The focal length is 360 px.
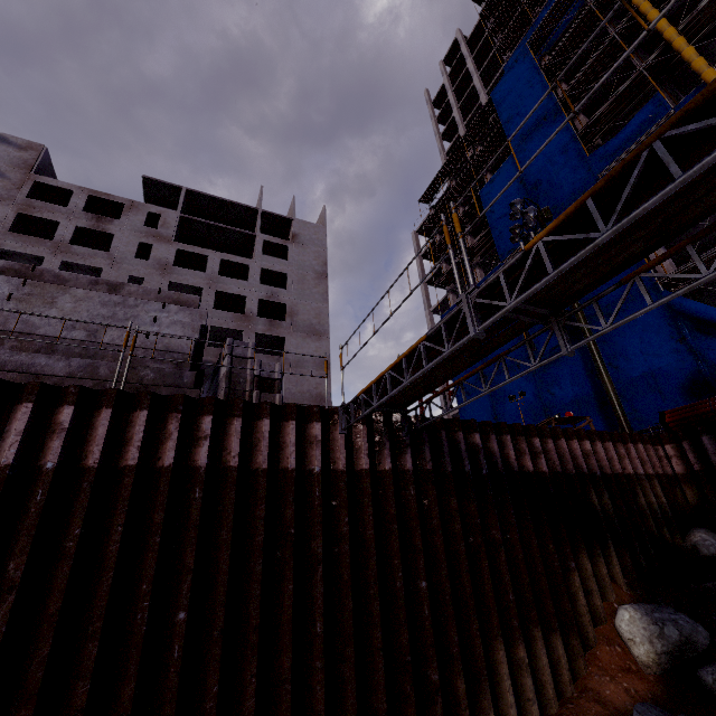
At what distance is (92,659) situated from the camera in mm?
4461

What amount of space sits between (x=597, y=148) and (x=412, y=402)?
2629 cm

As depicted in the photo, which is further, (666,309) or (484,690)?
(666,309)

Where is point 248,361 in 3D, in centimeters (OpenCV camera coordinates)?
(-234, 8, 767)

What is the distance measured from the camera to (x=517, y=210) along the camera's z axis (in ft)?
56.1

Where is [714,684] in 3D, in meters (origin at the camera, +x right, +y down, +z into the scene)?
(5.87, 5.38, 5.90)

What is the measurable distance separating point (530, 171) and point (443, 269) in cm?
1288

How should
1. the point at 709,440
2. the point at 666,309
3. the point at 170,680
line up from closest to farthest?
the point at 170,680 < the point at 709,440 < the point at 666,309

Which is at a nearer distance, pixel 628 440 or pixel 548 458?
pixel 548 458

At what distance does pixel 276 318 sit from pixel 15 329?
34.3 metres

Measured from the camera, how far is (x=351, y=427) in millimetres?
7480

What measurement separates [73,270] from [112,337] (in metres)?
32.9

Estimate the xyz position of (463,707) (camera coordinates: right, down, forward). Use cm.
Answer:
(175, 578, 591)

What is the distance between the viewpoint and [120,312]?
7.12 m

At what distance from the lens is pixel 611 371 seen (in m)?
19.2

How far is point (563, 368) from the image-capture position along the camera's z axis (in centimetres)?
2177

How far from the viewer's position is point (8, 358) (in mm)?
6016

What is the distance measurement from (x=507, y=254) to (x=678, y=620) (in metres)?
24.7

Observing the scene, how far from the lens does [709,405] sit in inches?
423

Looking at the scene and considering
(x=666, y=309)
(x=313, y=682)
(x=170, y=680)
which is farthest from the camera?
(x=666, y=309)

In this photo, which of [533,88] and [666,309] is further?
[533,88]

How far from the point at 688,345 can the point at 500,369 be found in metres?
11.2

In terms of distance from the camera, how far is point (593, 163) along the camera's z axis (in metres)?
21.7
